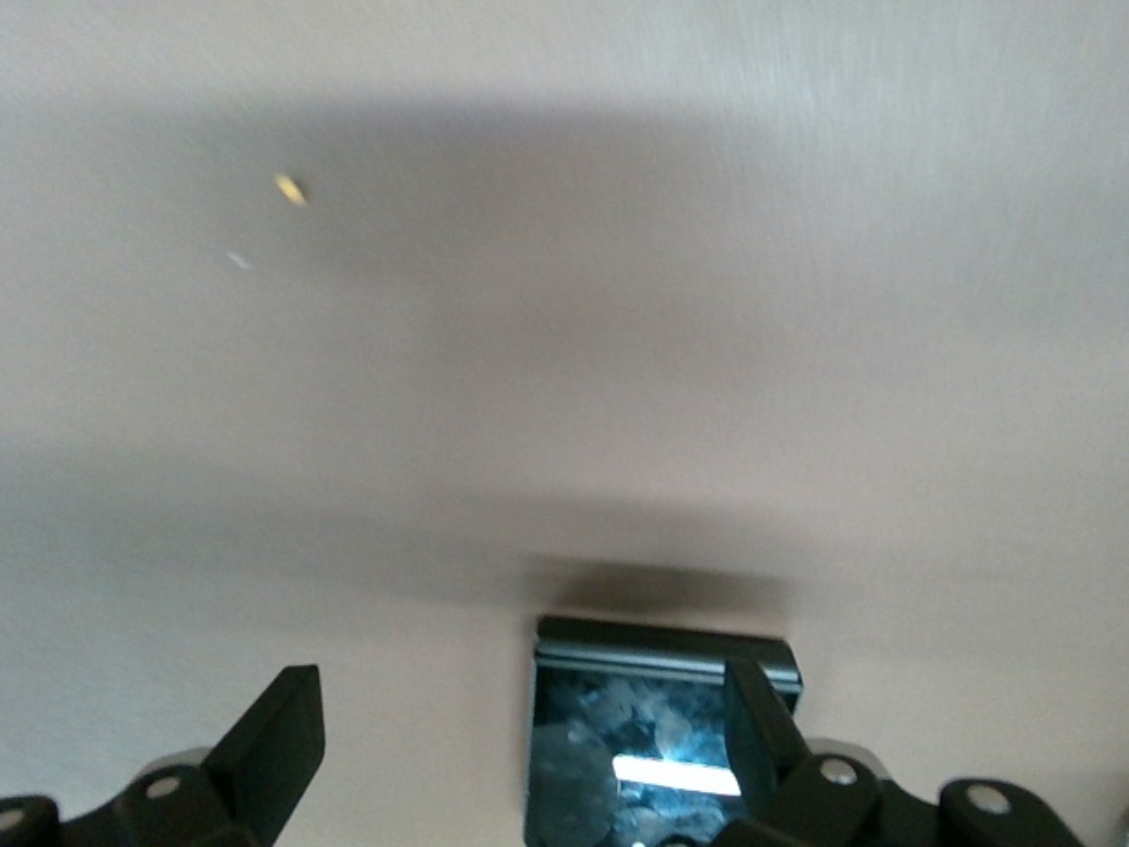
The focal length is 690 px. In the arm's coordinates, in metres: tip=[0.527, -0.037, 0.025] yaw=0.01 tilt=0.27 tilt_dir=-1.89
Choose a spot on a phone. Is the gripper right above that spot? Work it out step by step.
Phone: pixel (662, 743)
Where the gripper would land: (538, 599)
Error right in the image ≈ 0.036 m
Error up in the image ≈ -0.036 m
Image right, in the arm's axes = (cos(yaw), sin(yaw)) = (cos(0.01), sin(0.01)) = (1.000, 0.010)
Image up, in the arm's axes = (-sin(yaw), cos(yaw)) = (-0.010, 1.000)
Move = error right · image right + error up · image up = 0.036 · (1.000, 0.010) + (-0.036) · (-0.010, 1.000) = (0.036, -0.036) m
Goal = tip + move = (0.527, -0.037) + (0.036, -0.036) = (0.563, -0.073) m
Distance to move = √(0.036² + (-0.036)²) = 0.051 m
Lined up (within 0.02 m)? 0.051 ≥ 0.02, so no
